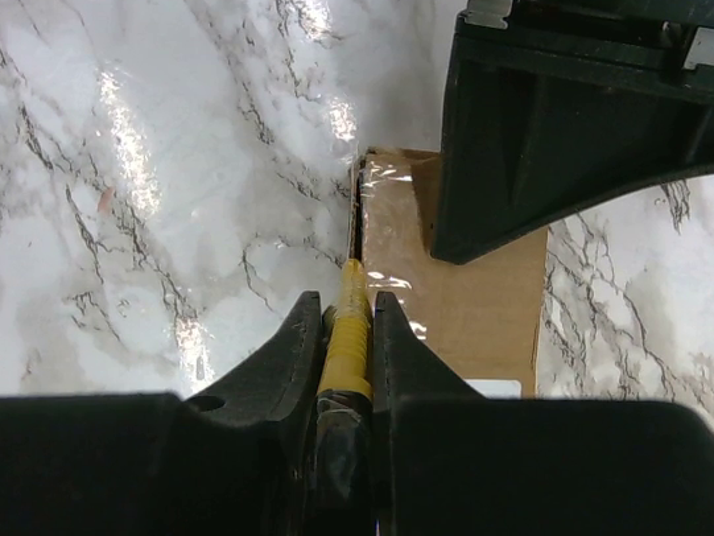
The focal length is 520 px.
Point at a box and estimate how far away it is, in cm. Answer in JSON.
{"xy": [473, 312], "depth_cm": 19.4}
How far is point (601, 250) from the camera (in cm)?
27.8
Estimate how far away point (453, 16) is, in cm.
25.8
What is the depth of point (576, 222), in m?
0.275
